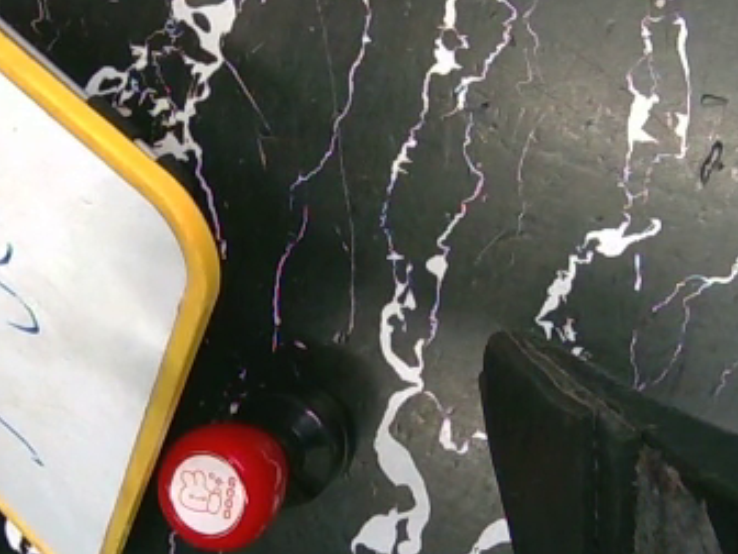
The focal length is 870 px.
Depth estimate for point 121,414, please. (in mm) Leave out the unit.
229
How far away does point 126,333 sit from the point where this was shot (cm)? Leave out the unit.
20.6
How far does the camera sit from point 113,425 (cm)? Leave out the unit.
23.4
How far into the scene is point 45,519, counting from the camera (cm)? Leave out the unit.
30.1
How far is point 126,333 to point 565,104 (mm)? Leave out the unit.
160
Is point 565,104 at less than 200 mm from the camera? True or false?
False
